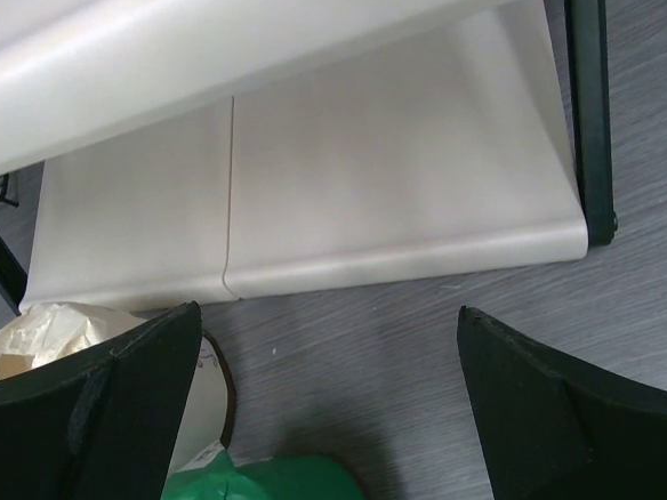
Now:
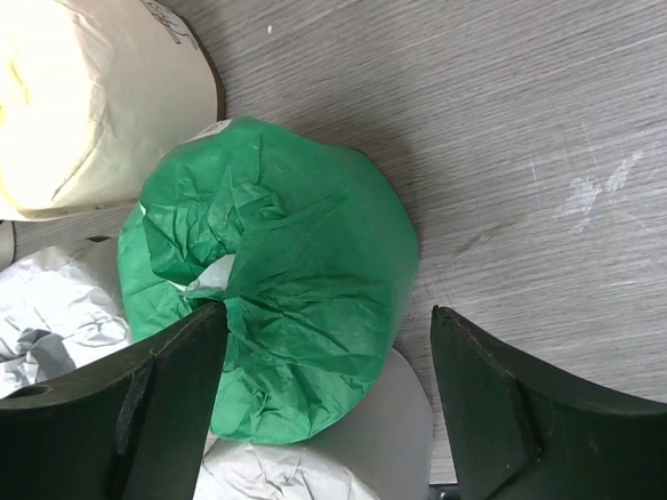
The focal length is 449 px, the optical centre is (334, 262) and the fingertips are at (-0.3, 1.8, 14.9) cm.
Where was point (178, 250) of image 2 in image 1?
out of view
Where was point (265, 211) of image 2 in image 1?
out of view
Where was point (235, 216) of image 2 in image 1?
out of view
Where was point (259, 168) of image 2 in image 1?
out of view
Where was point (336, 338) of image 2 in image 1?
out of view
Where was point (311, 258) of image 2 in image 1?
out of view
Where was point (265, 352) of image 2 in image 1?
out of view
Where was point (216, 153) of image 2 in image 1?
[192, 495]
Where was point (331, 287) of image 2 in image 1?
out of view
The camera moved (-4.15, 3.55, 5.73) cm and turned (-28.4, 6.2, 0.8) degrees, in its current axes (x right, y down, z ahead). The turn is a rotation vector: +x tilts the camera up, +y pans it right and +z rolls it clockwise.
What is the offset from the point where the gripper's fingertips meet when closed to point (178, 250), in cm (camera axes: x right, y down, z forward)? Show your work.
In image 1: out of view, so can't triangulate
Estimated depth ~ 14.9 cm
Right of the camera = (x - centre x) * depth / focal length = (178 - 334) * 14.9 / 449 = -5.2 cm
Down from the camera = (y - centre y) * depth / focal length = (250 - 262) * 14.9 / 449 = -0.4 cm
From the fingertips = (right, down, depth) - fingertips = (-5.2, -0.4, 14.9) - (-0.3, 1.8, 14.9) = (-4.9, -2.2, 0.0) cm
Between the fingers? no
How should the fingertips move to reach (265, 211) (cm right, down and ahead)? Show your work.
In image 1: out of view, so can't triangulate
Estimated depth ~ 14.2 cm
Right of the camera = (x - centre x) * depth / focal length = (265 - 334) * 14.2 / 449 = -2.2 cm
Down from the camera = (y - centre y) * depth / focal length = (211 - 262) * 14.2 / 449 = -1.6 cm
From the fingertips = (right, down, depth) - fingertips = (-2.2, -1.6, 14.2) - (-0.3, 1.8, 14.9) = (-1.9, -3.4, -0.7) cm
Between the fingers? no
